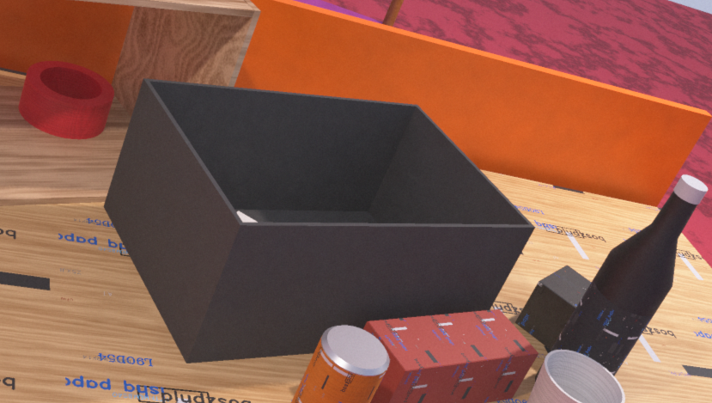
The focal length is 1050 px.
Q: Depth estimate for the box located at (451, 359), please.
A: 108.3cm
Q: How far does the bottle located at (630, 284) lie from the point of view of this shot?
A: 112.6cm
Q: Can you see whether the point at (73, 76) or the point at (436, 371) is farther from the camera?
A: The point at (73, 76)
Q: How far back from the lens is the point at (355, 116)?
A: 130.3cm
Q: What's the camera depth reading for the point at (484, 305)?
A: 122.6cm
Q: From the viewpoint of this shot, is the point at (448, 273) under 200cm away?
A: Yes
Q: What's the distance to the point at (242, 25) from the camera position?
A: 118.5cm
